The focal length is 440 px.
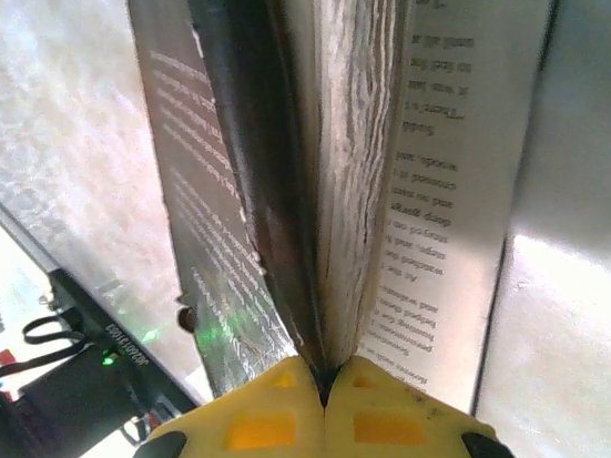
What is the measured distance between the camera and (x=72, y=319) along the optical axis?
36.1 cm

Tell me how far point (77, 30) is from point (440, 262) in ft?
0.638

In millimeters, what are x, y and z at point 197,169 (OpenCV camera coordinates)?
(-38, -21, 157)

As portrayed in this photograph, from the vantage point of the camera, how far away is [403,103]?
11.3cm

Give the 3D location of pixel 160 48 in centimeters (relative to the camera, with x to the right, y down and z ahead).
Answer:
(-5.2, -6.4, 15.5)

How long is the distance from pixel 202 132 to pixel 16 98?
8.22 inches

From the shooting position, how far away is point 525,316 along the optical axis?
0.385 feet

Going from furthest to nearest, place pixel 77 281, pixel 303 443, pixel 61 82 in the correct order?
pixel 77 281 > pixel 61 82 > pixel 303 443

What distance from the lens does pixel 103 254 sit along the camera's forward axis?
29.2cm

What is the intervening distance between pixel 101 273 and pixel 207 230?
179mm

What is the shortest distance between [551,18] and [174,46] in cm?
11.3

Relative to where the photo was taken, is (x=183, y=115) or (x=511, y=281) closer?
(x=511, y=281)

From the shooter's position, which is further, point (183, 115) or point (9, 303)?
point (9, 303)

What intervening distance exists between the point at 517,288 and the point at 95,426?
0.964 feet

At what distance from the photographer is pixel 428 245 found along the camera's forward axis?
12.8 cm

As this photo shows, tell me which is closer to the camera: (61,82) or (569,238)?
(569,238)

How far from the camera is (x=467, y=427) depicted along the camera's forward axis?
0.064 m

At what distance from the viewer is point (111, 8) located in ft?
0.591

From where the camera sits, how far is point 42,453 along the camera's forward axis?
0.272 metres

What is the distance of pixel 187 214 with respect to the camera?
0.180 metres

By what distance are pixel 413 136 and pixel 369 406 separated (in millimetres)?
72

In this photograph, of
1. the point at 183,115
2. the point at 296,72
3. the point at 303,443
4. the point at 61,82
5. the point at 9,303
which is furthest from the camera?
the point at 9,303

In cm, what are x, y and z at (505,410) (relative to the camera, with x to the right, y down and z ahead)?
(6.3, 5.7, 13.4)
